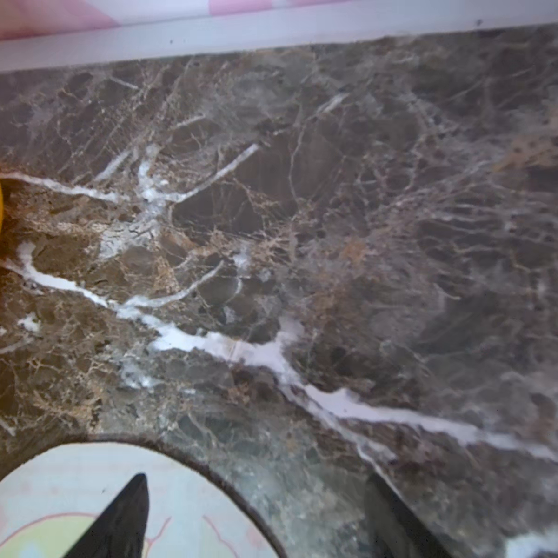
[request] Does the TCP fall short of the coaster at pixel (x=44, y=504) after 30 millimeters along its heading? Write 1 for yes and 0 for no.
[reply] 0
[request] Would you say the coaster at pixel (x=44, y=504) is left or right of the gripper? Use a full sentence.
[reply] The side of the gripper that the coaster at pixel (x=44, y=504) is on is the left.
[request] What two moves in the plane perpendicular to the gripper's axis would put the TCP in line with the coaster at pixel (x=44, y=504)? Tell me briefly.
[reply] It's 96 millimeters to the left and 55 millimeters down.
